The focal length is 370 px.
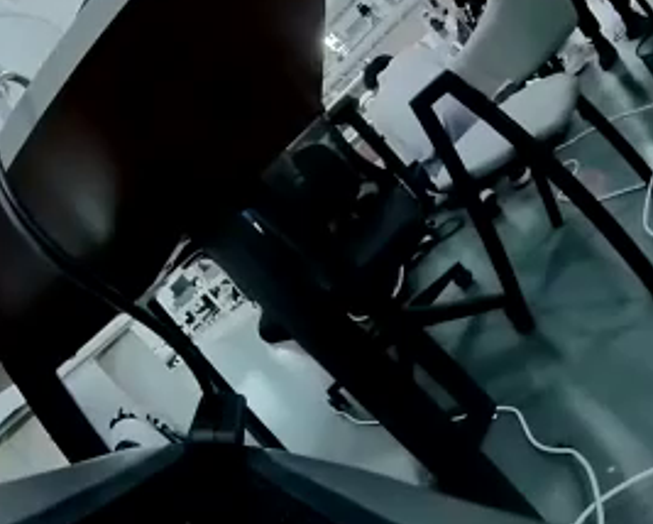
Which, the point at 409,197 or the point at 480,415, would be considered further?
the point at 409,197

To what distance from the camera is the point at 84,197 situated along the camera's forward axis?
0.666ft

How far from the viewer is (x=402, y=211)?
2.908 feet

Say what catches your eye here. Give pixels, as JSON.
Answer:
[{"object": "small black block", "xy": [204, 419]}]

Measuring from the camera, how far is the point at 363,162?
1155 millimetres

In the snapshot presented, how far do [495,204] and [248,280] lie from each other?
1.618 m

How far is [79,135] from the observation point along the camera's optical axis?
15.1 centimetres

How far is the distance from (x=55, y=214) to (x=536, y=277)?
1.181 metres

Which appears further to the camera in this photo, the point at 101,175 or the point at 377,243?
the point at 377,243

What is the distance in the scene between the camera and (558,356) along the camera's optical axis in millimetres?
789

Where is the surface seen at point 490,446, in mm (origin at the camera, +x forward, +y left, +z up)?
(713, -348, -366)

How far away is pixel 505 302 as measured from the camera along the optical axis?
929 mm

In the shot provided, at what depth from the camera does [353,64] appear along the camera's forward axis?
2896 mm

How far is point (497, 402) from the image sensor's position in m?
0.807

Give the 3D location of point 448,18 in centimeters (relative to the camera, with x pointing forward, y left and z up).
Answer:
(251.6, -97.3, 176.5)

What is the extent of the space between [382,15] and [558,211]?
2.335m

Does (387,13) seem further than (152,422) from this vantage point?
Yes

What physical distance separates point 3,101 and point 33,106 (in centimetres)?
29.7
